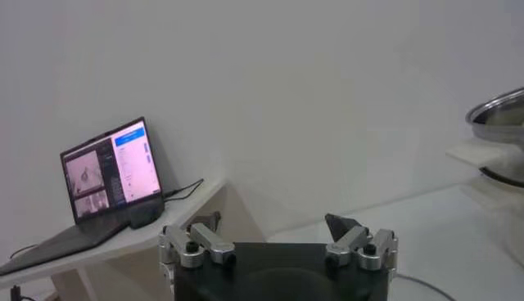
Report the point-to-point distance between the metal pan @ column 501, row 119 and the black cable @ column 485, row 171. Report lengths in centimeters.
11.8 cm.

